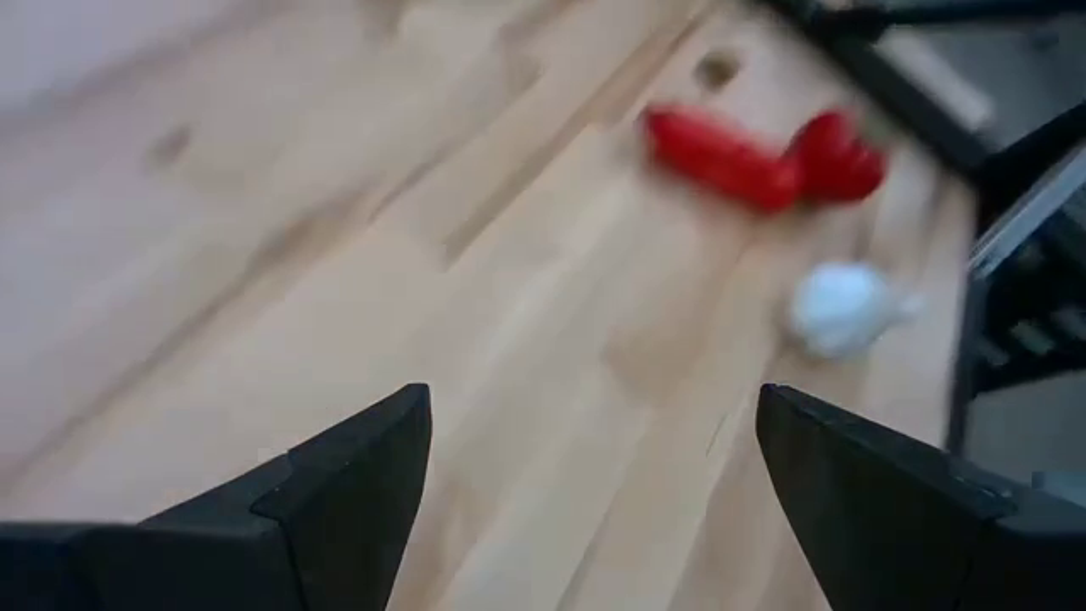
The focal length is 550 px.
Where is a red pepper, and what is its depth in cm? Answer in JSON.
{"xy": [730, 156], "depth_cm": 35.8}
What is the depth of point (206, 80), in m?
0.27
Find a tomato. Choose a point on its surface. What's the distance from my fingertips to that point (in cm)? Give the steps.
Where the fingertips would meet: at (598, 406), depth ≈ 11.0 cm
Tomato: at (842, 156), depth ≈ 36.9 cm
Forward = object depth − fingertip depth = 36.9 − 11.0 = 25.9 cm
Right of the fingertips ≈ 18.9 cm
Down from the fingertips ≈ -12.3 cm
Distance = √(forward² + right² + down²) = √(25.9² + 18.9² + (-12.3)²) = 34.3 cm
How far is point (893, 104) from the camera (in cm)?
52.1
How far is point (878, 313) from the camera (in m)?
0.31
